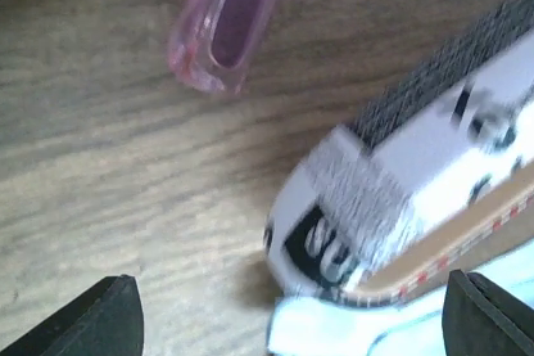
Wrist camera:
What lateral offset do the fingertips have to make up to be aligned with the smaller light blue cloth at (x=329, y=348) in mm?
right 16 mm
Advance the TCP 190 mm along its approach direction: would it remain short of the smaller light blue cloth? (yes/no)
no
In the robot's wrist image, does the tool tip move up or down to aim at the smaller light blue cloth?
down
